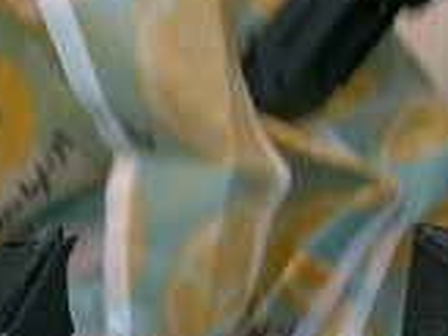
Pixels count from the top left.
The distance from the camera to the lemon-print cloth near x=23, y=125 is 15.6 centimetres.
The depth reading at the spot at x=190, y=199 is 13.8 centimetres.
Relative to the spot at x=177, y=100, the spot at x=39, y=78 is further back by 2.3 centimetres.
